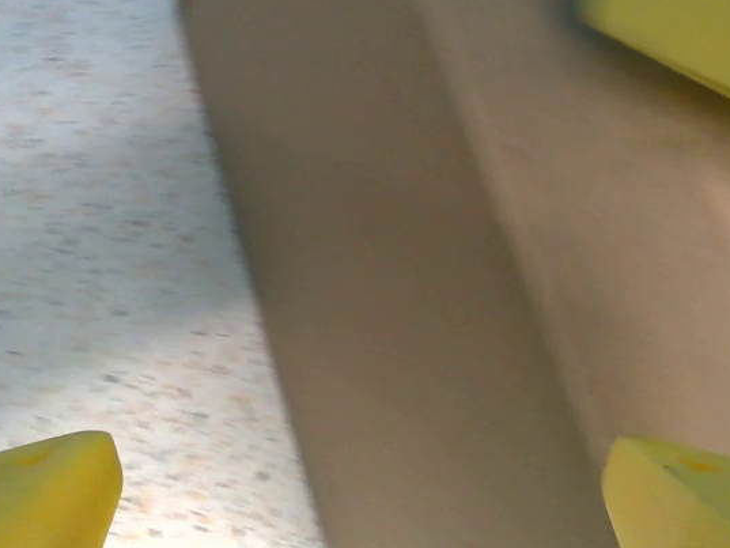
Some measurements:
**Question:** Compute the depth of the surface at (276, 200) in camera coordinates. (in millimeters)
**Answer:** That's 206 millimeters.

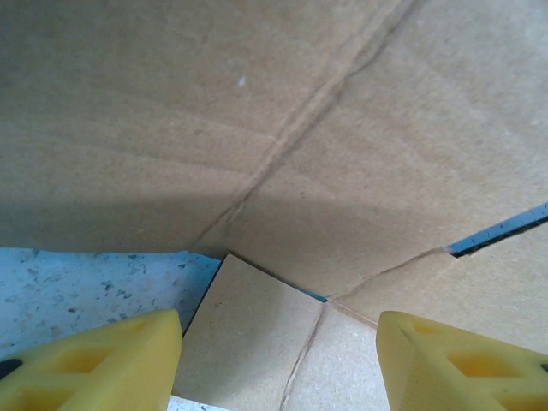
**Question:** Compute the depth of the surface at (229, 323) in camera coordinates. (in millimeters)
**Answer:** That's 113 millimeters.

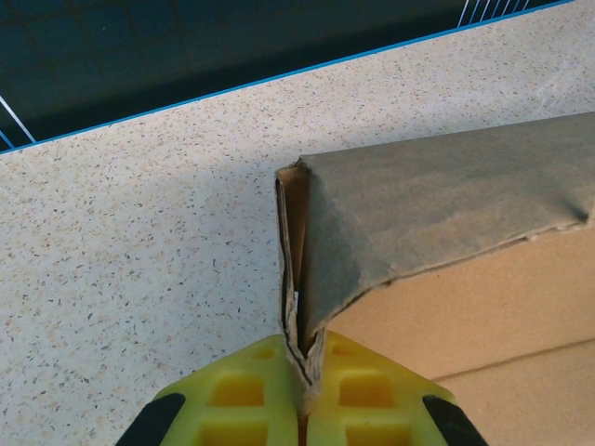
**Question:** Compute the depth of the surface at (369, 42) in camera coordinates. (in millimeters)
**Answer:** That's 421 millimeters.

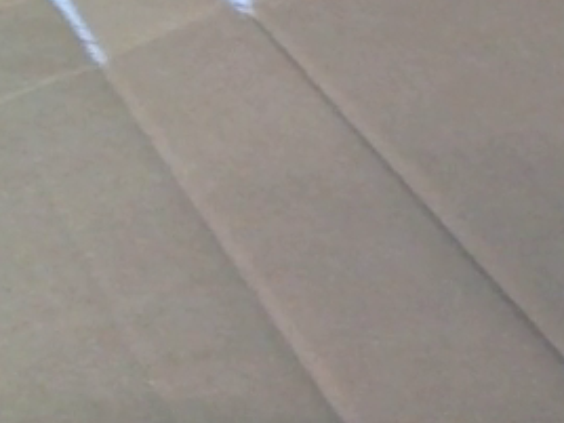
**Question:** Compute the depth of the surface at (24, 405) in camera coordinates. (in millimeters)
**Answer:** That's 198 millimeters.

